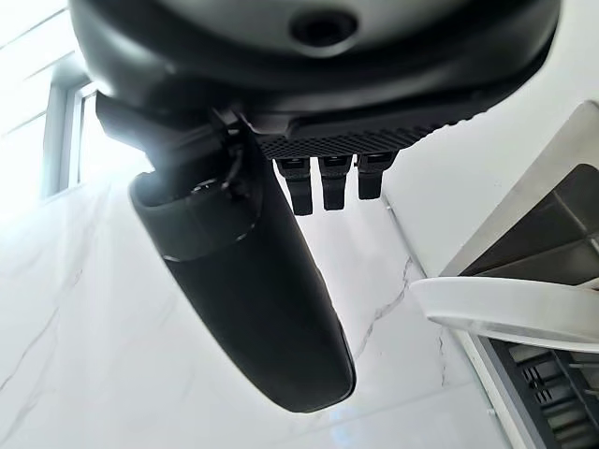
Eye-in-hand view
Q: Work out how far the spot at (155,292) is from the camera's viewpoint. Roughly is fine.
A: about 63 cm
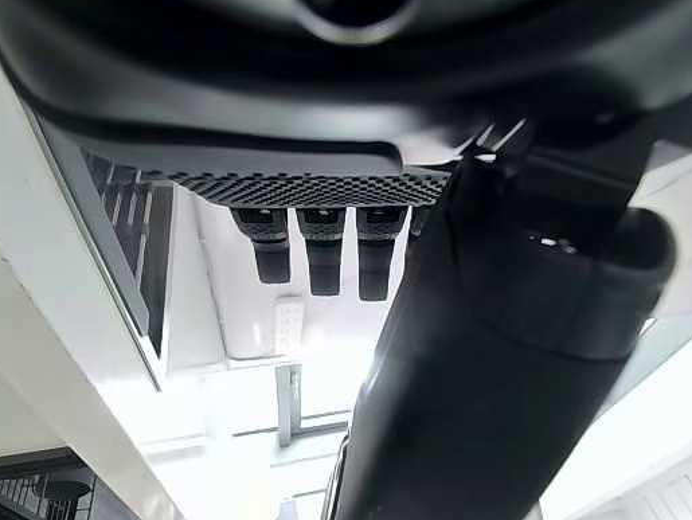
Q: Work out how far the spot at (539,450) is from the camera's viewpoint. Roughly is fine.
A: about 6 cm
